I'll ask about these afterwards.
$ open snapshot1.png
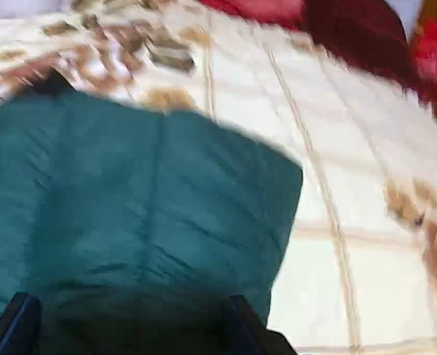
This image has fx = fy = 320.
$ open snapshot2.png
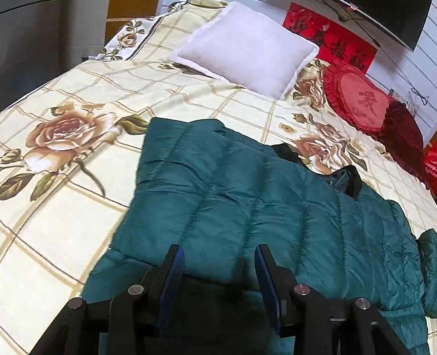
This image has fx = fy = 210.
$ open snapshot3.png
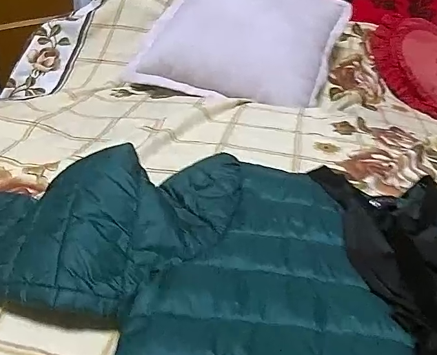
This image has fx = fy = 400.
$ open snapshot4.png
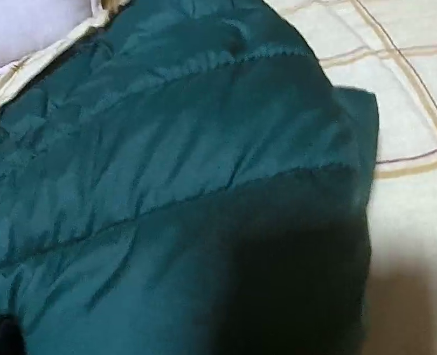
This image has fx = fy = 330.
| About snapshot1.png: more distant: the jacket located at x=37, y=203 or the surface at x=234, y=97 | The surface at x=234, y=97 |
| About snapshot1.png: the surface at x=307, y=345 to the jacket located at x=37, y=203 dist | 6.6 inches |
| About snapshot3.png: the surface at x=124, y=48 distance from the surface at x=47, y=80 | 7.8 inches |
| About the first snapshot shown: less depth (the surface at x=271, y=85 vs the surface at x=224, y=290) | The surface at x=224, y=290 |
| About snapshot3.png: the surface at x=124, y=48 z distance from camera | 35.2 inches |
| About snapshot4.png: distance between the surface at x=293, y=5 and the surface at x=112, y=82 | 8.7 inches |
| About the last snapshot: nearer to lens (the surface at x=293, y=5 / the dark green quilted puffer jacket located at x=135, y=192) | The dark green quilted puffer jacket located at x=135, y=192 |
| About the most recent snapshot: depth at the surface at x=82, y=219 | 3.7 inches |
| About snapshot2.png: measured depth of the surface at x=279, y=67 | 23.7 inches |
